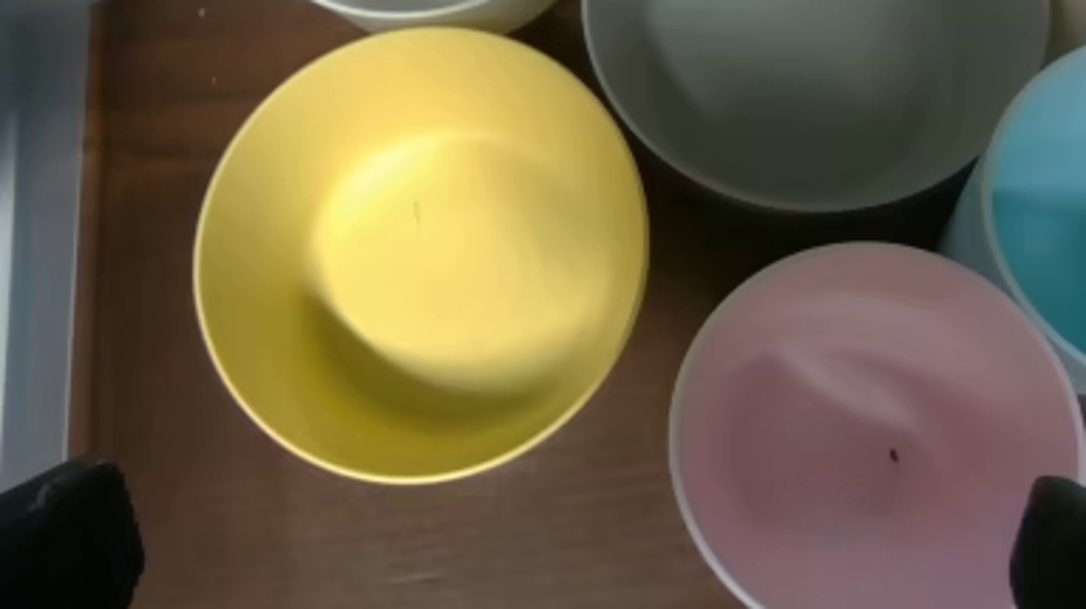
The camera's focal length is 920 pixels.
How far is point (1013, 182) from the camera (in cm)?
25.2
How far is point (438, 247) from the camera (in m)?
0.278
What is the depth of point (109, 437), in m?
0.277
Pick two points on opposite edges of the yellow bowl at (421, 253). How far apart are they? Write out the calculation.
Real size ≈ 11.7 cm
Edges: (256, 420), (585, 92)
Size in pixels = √((585 − 256)² + (420 − 92)²) = 465 px
